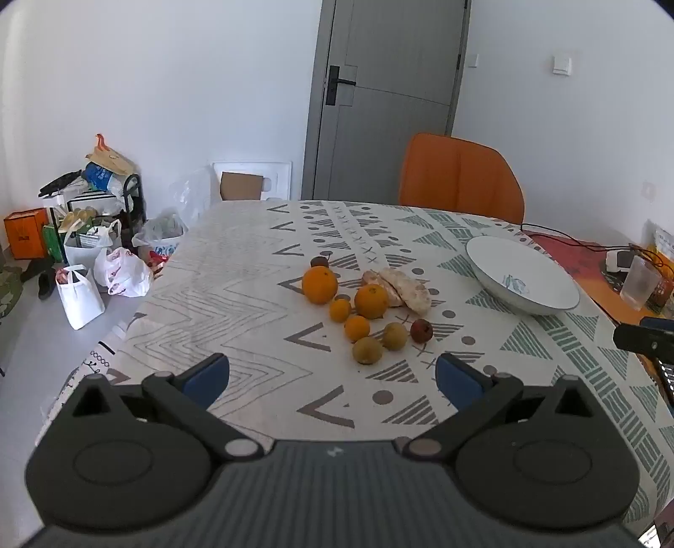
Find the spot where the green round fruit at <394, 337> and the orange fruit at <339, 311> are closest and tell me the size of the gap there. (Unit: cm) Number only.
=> 4.4
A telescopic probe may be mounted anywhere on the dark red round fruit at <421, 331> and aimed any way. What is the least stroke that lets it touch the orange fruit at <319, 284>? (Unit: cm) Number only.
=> 9.2
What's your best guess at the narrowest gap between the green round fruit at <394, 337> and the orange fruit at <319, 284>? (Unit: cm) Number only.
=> 7.3
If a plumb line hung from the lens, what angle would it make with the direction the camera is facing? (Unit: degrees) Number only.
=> 57
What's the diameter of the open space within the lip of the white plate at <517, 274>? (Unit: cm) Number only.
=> 19.3
